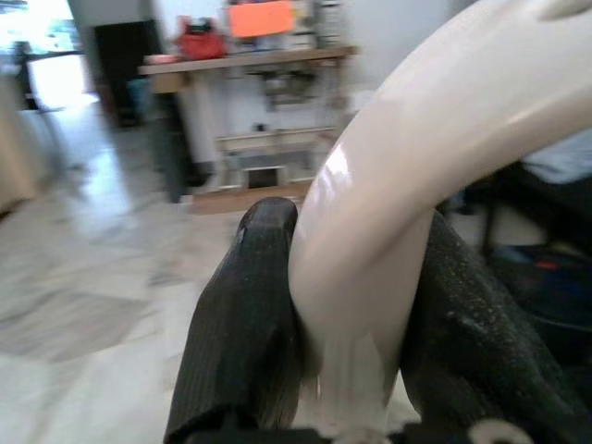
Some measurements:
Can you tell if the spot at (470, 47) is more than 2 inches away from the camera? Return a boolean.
true
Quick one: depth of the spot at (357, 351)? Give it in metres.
0.065 metres.
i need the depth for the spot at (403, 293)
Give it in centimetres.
It's 6.4 centimetres away.
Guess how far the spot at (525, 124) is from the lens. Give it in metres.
0.062 metres.
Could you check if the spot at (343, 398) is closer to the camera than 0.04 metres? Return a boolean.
false
